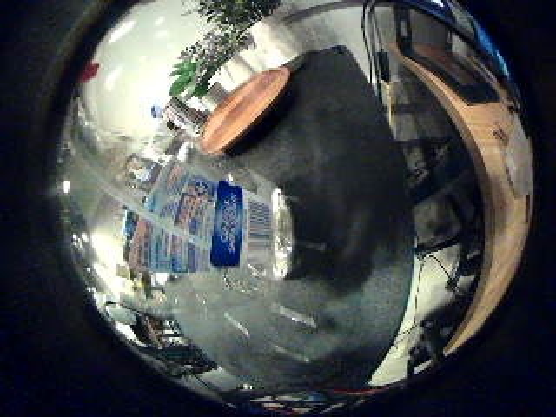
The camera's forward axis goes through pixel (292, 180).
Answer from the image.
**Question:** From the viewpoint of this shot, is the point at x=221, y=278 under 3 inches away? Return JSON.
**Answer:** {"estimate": false}

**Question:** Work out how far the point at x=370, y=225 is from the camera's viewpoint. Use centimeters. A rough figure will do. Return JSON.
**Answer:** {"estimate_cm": 10}

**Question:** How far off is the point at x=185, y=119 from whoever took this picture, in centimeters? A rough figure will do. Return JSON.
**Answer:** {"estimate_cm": 33}

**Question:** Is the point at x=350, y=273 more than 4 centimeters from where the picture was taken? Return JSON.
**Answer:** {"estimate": true}

